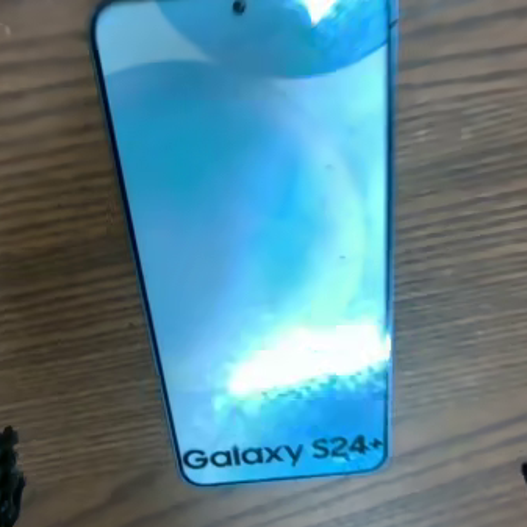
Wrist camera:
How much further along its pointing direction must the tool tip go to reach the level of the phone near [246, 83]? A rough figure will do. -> 7 cm
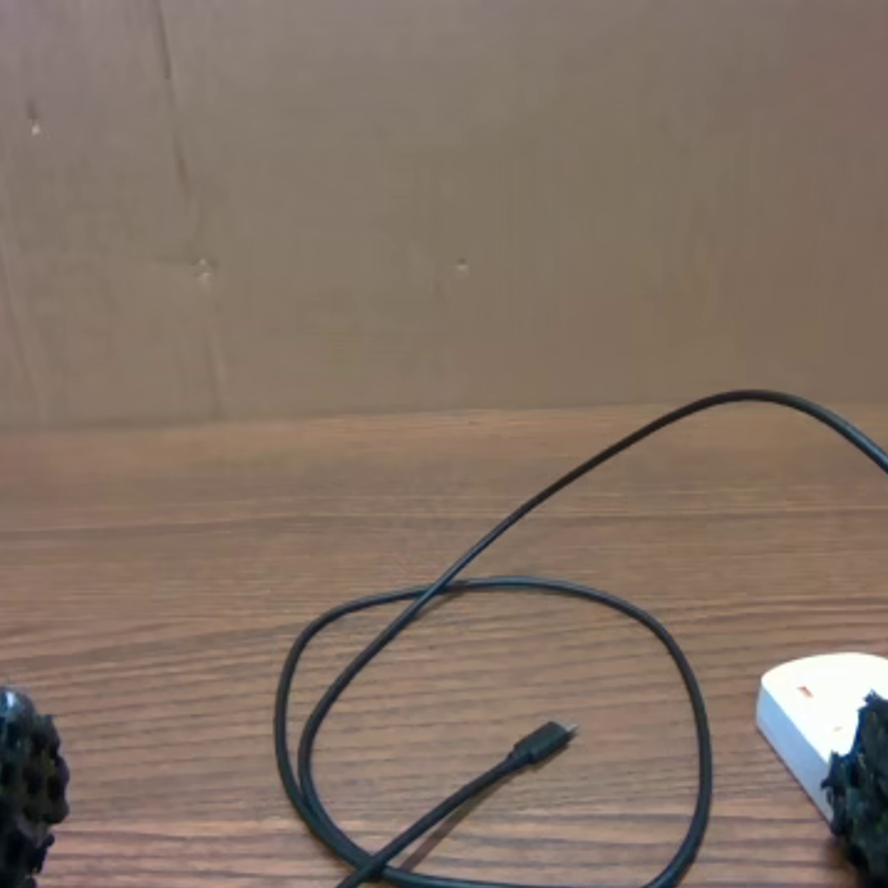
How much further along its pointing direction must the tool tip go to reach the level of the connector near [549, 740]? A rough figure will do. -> 17 cm
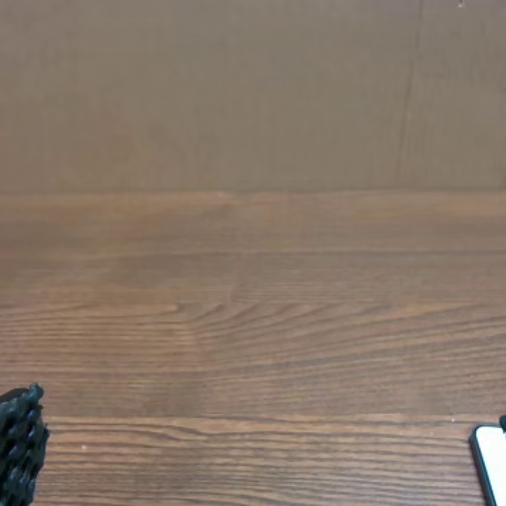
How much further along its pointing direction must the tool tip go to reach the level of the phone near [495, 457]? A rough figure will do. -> 12 cm
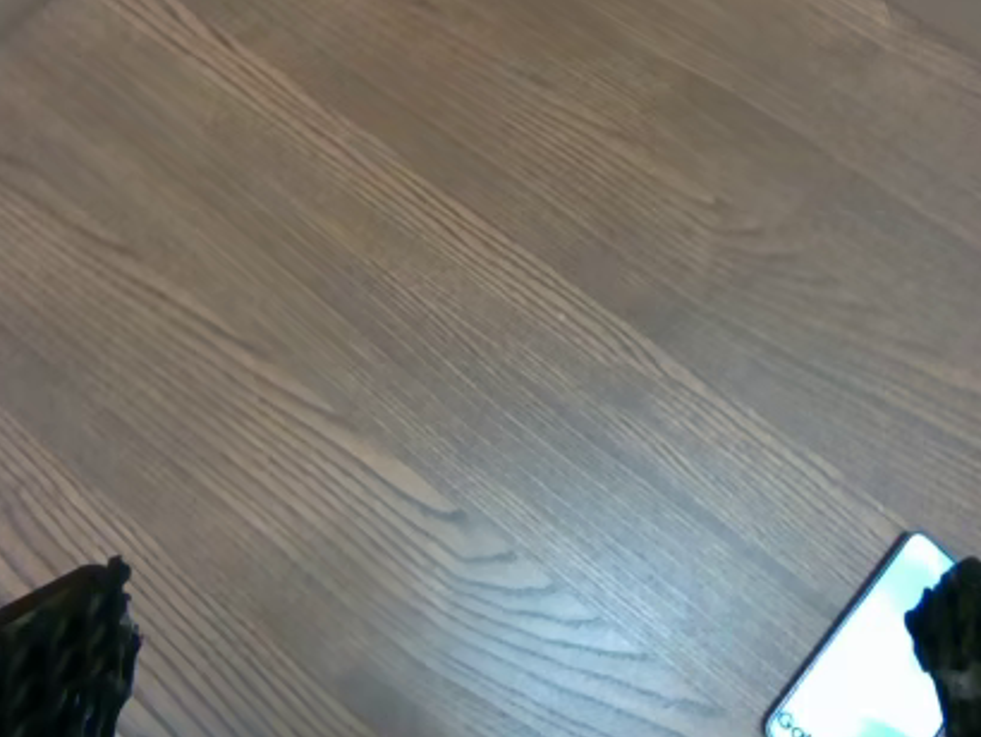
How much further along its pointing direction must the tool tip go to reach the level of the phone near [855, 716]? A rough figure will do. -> 23 cm
